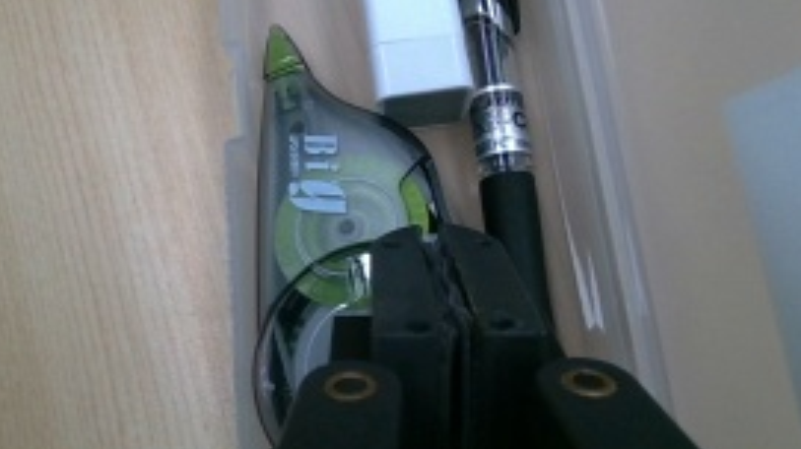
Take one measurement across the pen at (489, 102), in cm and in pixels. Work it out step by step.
Real size ≈ 1.1 cm
Endpoints: (471, 104), (521, 99)
Apparent size = √((521 − 471)² + (104 − 99)²) = 50 px
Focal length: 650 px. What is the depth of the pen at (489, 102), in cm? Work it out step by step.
Depth = focal length × real size ÷ apparent size = 650 × 1.1 ÷ 50 = 14.3 cm
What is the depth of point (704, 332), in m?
0.13
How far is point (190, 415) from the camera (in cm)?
13.3
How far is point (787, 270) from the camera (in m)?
0.14
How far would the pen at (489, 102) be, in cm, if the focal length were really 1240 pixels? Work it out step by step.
Depth = focal length × real size ÷ apparent size = 1240 × 1.1 ÷ 50 = 27.3 cm
